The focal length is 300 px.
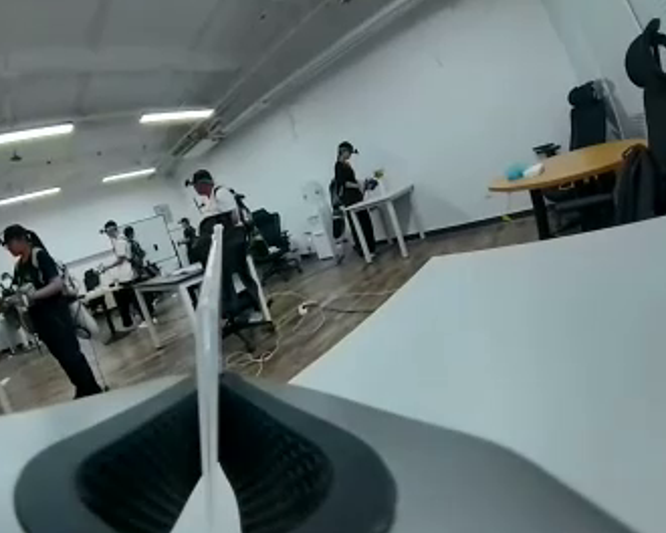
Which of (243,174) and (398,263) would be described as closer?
(398,263)

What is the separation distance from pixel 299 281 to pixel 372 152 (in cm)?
215.2

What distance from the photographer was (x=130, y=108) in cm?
401.0

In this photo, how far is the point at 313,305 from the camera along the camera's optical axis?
323.7 centimetres

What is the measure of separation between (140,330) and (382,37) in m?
5.45

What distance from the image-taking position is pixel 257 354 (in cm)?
245.2

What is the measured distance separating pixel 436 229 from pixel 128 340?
4.57 metres

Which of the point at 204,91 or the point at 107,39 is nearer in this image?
the point at 107,39

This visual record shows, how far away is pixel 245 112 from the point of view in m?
4.77

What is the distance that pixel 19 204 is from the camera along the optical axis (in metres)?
3.81

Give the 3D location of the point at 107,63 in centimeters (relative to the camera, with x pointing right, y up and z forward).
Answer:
(-271.6, 266.4, 266.6)

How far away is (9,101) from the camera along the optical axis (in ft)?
7.05

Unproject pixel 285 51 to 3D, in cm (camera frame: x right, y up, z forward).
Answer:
(-52.1, 327.6, 402.8)

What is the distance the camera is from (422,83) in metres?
3.70

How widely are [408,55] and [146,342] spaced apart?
5.04 metres

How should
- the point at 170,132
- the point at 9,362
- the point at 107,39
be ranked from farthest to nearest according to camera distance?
the point at 170,132, the point at 9,362, the point at 107,39

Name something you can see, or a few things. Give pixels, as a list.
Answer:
- card (210, 326)

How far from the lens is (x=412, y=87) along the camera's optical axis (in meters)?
3.78
